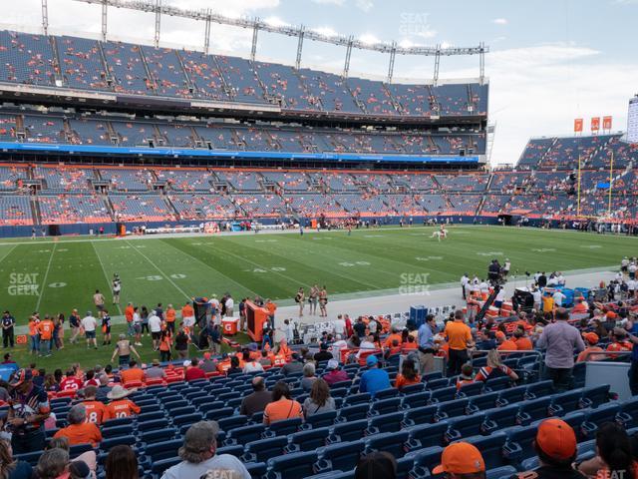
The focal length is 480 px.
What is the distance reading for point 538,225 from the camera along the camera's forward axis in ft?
212

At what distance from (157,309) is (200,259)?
667 inches

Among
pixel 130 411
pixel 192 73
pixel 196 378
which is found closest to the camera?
pixel 130 411

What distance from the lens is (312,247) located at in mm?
40781

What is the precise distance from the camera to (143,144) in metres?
66.9

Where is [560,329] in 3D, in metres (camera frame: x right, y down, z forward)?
(3.71, 1.39, 7.40)

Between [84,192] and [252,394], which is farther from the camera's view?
[84,192]

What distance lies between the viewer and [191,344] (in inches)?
712

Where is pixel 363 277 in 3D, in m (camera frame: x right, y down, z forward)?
(2.63, 2.27, 28.52)

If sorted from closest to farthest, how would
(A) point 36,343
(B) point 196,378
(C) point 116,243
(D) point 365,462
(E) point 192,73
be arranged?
(D) point 365,462, (B) point 196,378, (A) point 36,343, (C) point 116,243, (E) point 192,73

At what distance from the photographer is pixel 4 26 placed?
220ft

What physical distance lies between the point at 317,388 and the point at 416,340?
6312 mm

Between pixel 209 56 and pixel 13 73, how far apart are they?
29.0 meters

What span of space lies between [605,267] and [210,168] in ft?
177

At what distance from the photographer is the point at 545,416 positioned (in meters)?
6.34

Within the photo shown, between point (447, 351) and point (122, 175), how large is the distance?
6101 centimetres

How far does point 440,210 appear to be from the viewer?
72250mm

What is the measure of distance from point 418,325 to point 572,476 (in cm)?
1528

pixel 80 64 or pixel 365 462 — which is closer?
pixel 365 462

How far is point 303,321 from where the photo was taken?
20281 millimetres

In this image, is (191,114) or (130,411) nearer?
(130,411)

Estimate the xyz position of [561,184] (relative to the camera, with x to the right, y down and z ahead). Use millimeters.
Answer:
(35332, -8053, 70125)

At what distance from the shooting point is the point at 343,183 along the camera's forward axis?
7519cm
